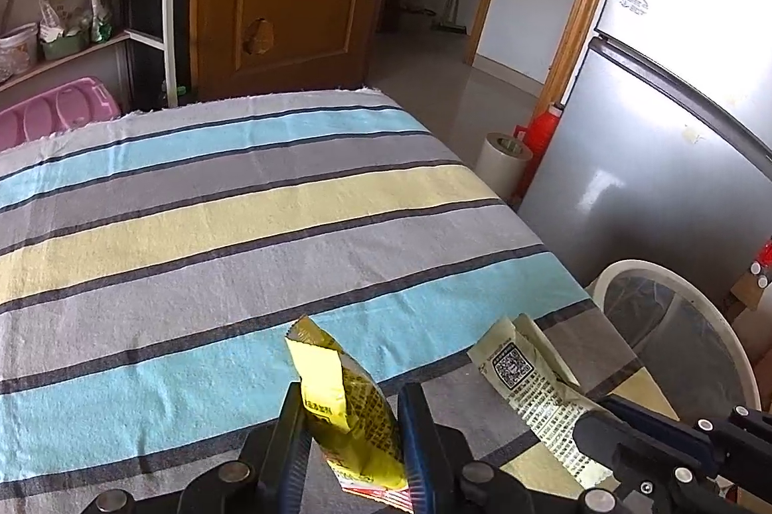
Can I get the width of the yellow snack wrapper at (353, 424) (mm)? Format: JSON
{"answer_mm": 22}
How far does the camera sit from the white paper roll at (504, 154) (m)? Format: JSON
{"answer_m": 0.915}
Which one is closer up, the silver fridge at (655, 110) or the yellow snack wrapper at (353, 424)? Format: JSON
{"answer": "yellow snack wrapper"}
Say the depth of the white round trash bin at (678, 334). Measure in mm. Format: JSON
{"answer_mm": 356}
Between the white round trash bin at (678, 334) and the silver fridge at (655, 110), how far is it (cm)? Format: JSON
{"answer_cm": 41.6}
